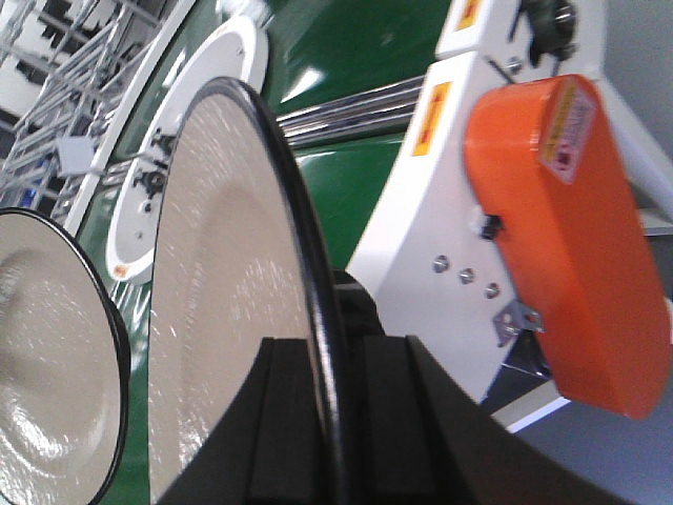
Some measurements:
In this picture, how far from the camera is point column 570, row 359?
52.6 centimeters
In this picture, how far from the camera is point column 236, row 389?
20.3 centimeters
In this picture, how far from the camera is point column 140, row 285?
113.9 centimeters
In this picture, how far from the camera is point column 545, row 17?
52.7 centimeters
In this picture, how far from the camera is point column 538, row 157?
42.3 centimeters
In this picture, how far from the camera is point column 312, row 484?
7.1 centimeters
